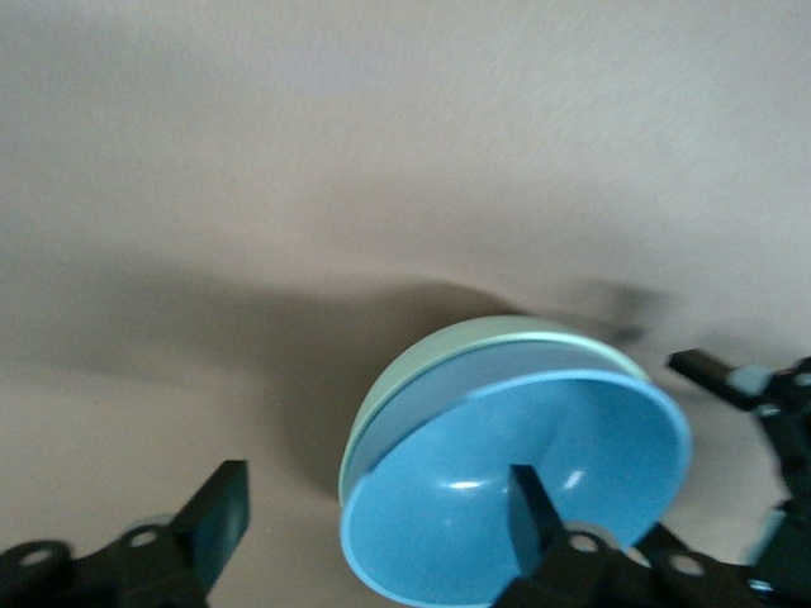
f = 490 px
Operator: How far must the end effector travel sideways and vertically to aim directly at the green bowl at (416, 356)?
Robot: Move the gripper 1.3cm right and 4.3cm up.
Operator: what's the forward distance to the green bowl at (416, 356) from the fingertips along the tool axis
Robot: Close to 2.5cm.
